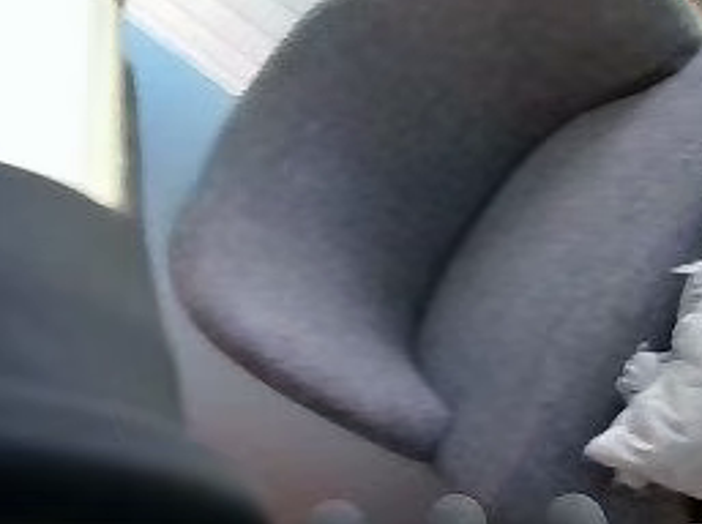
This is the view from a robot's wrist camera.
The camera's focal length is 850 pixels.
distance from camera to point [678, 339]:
0.72 metres.
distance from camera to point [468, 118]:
1.29 metres.
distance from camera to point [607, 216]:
0.88 metres.
